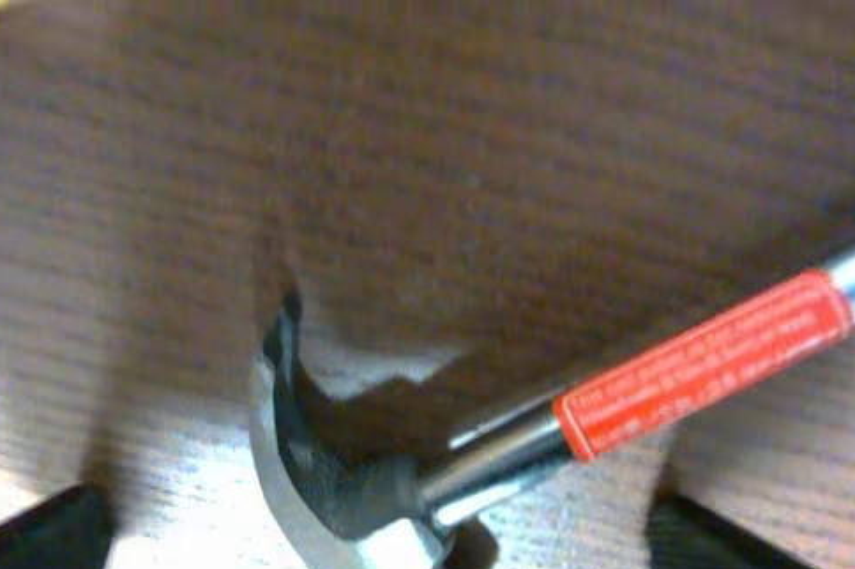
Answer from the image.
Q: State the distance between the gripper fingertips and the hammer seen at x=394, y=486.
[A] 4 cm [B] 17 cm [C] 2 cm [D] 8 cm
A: C
